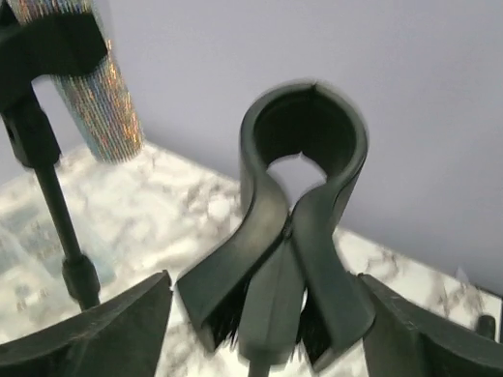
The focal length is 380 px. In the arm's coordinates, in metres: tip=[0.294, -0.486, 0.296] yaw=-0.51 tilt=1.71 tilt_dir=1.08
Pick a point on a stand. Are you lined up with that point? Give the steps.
Stand: at (9, 53)
Spot straight below the gripper: (263, 284)
Error right in the picture ~ -0.134 m
Error up in the picture ~ 0.099 m
Picture right, in the arm's axes = (cos(yaw), sin(yaw)) = (cos(-0.51), sin(-0.51)) = (0.873, -0.488)
Picture up, in the arm's axes = (-sin(yaw), cos(yaw)) = (0.488, 0.873)
Move = error right * picture right + error up * picture up = -0.134 * (0.873, -0.488) + 0.099 * (0.488, 0.873) = (-0.069, 0.152) m
Target = tip + move = (0.294, -0.486) + (-0.069, 0.152) = (0.225, -0.334) m
Length of the move = sqrt((-0.069)**2 + 0.152**2) = 0.167 m
Lined up (within 0.02 m)? 0.167 >= 0.02, so no
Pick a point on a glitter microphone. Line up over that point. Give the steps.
Glitter microphone: at (97, 99)
Spot straight below the gripper: (263, 284)
Error right in the picture ~ -0.107 m
Error up in the picture ~ 0.129 m
Picture right, in the arm's axes = (cos(yaw), sin(yaw)) = (cos(-0.51), sin(-0.51)) = (0.873, -0.488)
Picture up, in the arm's axes = (-sin(yaw), cos(yaw)) = (0.488, 0.873)
Move = error right * picture right + error up * picture up = -0.107 * (0.873, -0.488) + 0.129 * (0.488, 0.873) = (-0.030, 0.165) m
Target = tip + move = (0.294, -0.486) + (-0.030, 0.165) = (0.264, -0.321) m
Length of the move = sqrt((-0.030)**2 + 0.165**2) = 0.168 m
Lined up before moving (within 0.02 m)? 0.168 >= 0.02, so no
